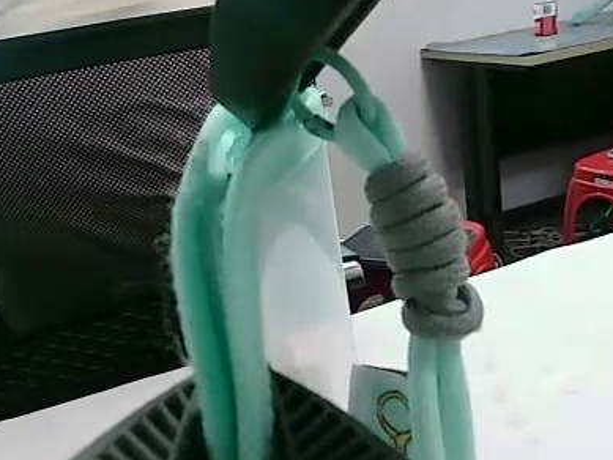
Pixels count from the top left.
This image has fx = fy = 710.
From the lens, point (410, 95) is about 2.495 meters away.
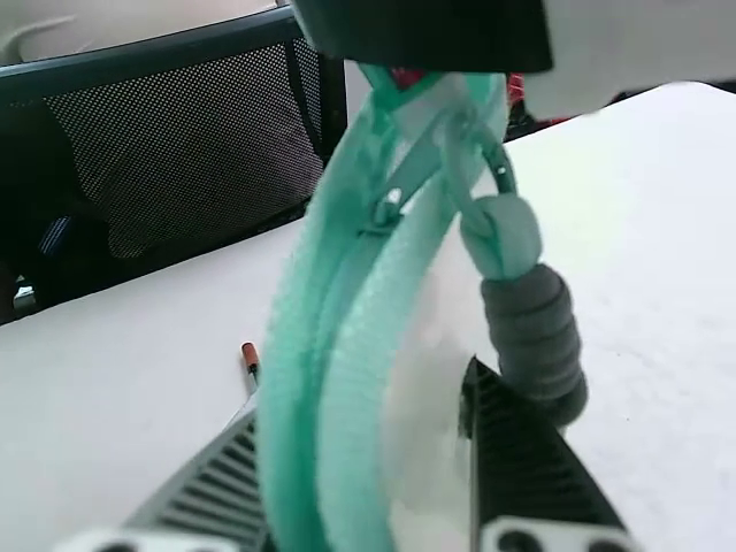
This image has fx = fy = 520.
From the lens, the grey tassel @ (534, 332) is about 0.143 meters away.
